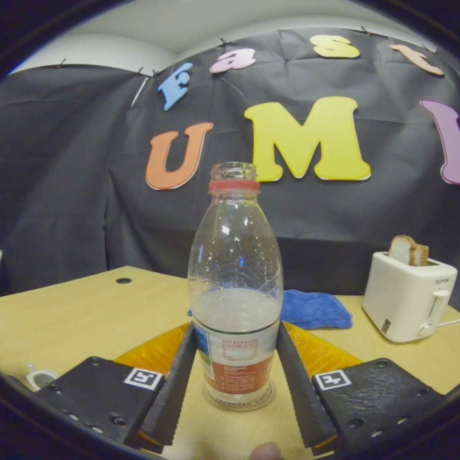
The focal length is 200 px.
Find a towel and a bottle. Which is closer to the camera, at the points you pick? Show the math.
Towel: pixel (313, 310), depth ≈ 38.4 cm
Bottle: pixel (234, 267), depth ≈ 10.0 cm
Compare the depths: 10.0 < 38.4
Closer to the camera: bottle
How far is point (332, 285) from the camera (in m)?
0.461
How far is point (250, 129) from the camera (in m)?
0.513
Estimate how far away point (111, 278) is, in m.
0.584
